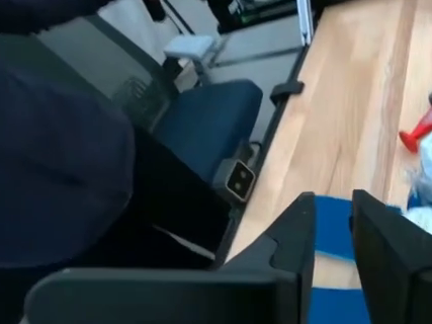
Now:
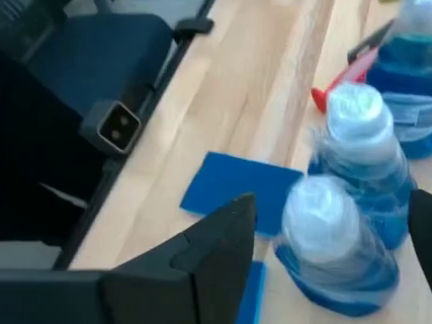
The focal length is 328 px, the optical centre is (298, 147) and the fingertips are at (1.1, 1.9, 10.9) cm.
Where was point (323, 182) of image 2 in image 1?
[424, 212]
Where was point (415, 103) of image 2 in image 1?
out of view
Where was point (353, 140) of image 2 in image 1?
out of view
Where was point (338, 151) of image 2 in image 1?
out of view
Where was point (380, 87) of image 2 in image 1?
out of view
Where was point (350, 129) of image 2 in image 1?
out of view
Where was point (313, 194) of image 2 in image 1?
[420, 221]
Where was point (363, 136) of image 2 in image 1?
out of view
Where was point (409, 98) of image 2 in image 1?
out of view
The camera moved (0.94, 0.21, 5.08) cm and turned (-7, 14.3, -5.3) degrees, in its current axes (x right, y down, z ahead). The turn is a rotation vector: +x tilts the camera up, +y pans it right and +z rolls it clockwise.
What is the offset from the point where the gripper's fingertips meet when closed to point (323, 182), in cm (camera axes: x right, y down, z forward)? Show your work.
Same point in image 1: (424, 212)
Lens distortion: small
Without the rotation = (424, 212) rotated by (7, -14.3, 5.3) degrees = (331, 175)
Disparity in x = 331 - 323 = 8 px, too small to triangulate
Depth ~ 12.1 cm
Right of the camera = (x - centre x) * depth / focal length = (323 - 298) * 12.1 / 328 = 0.9 cm
Down from the camera = (y - centre y) * depth / focal length = (182 - 147) * 12.1 / 328 = 1.3 cm
From the fingertips = (right, down, depth) - fingertips = (0.9, 1.3, 12.1) - (1.1, 1.9, 10.9) = (-0.2, -0.6, 1.2) cm
Between the fingers? maybe
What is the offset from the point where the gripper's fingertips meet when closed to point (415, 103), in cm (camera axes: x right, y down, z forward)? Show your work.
Same point in image 1: out of view, so can't triangulate
Depth ~ 23.4 cm
Right of the camera = (x - centre x) * depth / focal length = (415 - 298) * 23.4 / 328 = 8.3 cm
Down from the camera = (y - centre y) * depth / focal length = (103 - 147) * 23.4 / 328 = -3.1 cm
From the fingertips = (right, down, depth) - fingertips = (8.3, -3.1, 23.4) - (1.1, 1.9, 10.9) = (7.2, -5.0, 12.5) cm
Between the fingers? no
